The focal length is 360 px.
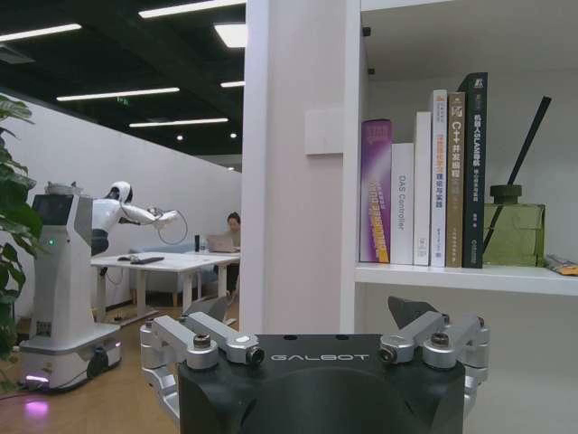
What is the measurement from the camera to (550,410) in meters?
0.601

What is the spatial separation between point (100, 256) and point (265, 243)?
360.8 centimetres

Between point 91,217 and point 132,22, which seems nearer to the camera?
point 91,217

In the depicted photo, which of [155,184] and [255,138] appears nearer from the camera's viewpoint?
[255,138]

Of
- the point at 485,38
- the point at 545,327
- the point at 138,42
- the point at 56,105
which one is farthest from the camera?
the point at 56,105

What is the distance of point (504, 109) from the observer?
61.7cm

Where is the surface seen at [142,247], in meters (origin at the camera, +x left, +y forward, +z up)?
(1.808, 4.365, -0.310)

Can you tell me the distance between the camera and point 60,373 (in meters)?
2.168

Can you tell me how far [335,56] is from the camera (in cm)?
70.1

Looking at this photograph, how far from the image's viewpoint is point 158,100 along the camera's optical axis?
6596 millimetres

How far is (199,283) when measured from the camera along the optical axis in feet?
14.644

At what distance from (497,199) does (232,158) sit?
626.5 cm

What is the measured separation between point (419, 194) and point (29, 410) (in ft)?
8.337

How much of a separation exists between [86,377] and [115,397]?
304 millimetres

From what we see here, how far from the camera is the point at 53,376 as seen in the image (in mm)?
2165

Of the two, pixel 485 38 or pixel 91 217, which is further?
pixel 91 217

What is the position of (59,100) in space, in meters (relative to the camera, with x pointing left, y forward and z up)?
(4.209, 6.461, 2.217)

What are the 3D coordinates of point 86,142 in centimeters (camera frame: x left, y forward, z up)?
(216.6, 377.4, 85.0)

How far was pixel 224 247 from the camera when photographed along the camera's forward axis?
4297 mm

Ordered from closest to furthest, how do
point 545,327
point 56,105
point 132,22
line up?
point 545,327 → point 132,22 → point 56,105

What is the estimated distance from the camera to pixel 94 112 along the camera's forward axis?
21.653ft

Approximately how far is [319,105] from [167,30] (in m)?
5.149

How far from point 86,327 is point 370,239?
2504 millimetres
